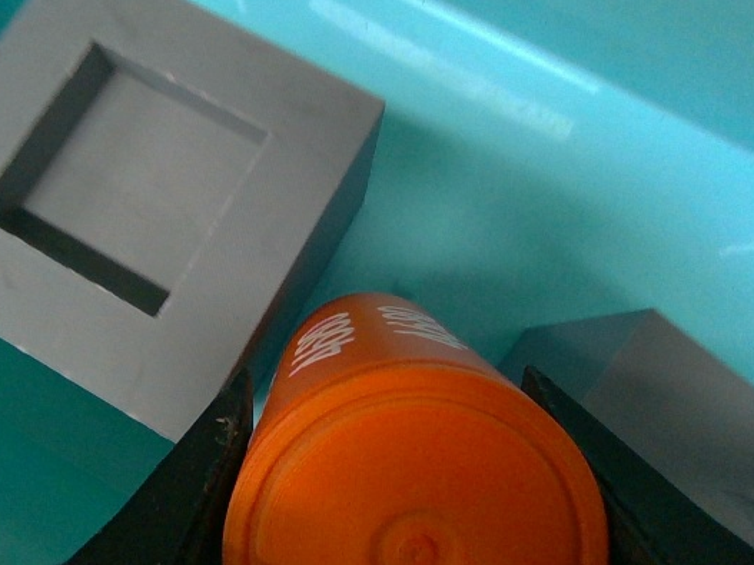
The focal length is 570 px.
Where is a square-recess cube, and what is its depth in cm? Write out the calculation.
Position in the image: (125, 186)
Endpoints: (28, 352), (228, 22)
Span in pixels = sqrt((228 - 28)^2 + (352 - 22)^2) = 386 px
Physical span: about 8.0 cm
Distance from the camera = focal length * physical span / span in pixels = 570 * 8.0 / 386 = 11.8 cm
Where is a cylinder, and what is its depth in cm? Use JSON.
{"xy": [418, 479], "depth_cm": 6.4}
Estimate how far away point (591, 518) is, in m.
0.07
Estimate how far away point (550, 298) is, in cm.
19.2
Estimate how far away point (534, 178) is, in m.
0.20
